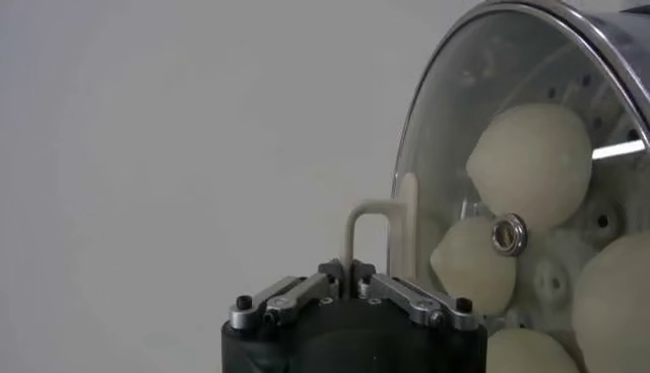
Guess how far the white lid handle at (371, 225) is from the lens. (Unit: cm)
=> 49.4 cm.
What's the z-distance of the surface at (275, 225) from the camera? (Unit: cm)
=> 48.6 cm.
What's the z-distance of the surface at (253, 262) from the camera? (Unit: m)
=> 0.483 m.
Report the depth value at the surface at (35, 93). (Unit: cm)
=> 49.0 cm.
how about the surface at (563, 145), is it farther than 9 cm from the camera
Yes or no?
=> Yes.
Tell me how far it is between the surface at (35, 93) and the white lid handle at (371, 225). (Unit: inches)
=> 21.0 in.
